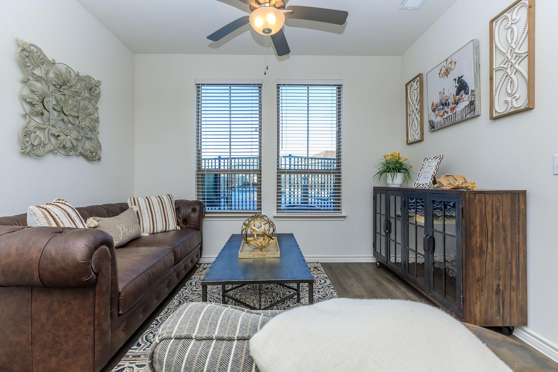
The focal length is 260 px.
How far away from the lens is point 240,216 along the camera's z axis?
3.47 m

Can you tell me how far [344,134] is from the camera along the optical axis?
3508 mm

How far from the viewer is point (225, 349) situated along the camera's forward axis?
408mm

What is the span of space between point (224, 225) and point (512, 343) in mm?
3197

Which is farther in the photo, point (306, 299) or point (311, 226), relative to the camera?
point (311, 226)

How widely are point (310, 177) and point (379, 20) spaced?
1.93 meters

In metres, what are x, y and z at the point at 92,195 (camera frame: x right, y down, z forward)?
(-1.93, 0.10, 2.68)

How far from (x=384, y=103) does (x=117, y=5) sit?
325 cm

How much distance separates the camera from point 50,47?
2.15m

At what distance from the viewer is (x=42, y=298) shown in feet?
4.24

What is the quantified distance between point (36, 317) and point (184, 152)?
2.45 meters

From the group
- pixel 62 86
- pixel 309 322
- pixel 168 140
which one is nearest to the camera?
pixel 309 322

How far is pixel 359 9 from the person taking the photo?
8.38 ft

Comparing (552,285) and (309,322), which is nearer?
(309,322)

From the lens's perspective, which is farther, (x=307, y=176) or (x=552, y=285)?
(x=307, y=176)

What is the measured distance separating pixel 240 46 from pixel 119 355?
328 cm

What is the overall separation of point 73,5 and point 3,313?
2.64 meters

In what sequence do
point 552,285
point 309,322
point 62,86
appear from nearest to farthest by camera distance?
point 309,322 < point 552,285 < point 62,86

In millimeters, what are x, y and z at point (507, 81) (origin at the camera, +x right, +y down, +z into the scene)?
(1650, -754, 1868)

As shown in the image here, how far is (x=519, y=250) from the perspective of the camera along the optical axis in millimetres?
1774

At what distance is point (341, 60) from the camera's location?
3.50 m

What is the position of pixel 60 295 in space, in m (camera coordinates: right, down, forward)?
(-1.09, 0.55, 1.29)

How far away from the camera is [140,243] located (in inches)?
93.0
